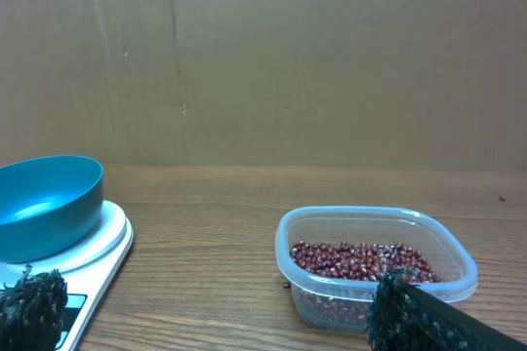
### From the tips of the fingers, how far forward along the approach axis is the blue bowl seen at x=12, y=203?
0.286 m.

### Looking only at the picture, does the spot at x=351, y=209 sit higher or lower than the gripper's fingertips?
Higher.

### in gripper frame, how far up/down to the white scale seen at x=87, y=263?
Down by 0.164 m.

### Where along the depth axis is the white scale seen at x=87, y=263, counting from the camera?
0.348 m.

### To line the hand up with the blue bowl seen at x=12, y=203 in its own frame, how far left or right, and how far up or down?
Left by 0.278 m and down by 0.135 m.

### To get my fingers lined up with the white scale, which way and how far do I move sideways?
Left by 0.151 m.

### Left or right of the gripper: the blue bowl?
Left.

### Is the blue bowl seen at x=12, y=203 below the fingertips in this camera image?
No.

